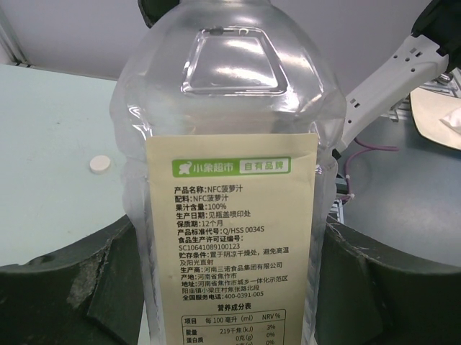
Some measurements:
The yellowish label doesn't move. Which way, right or left, does the white cap seen at <99, 164> need to travel in the image to reach it?

right

Looking from the yellowish label in the image, is the white cap seen at <99, 164> up or down?

up

With respect to the white cap seen at <99, 164>, where is the yellowish label in depth from the camera: closer or farther?

closer

Do you think the white cap seen at <99, 164> is too wide for the gripper fingers if they open to 20mm?

yes

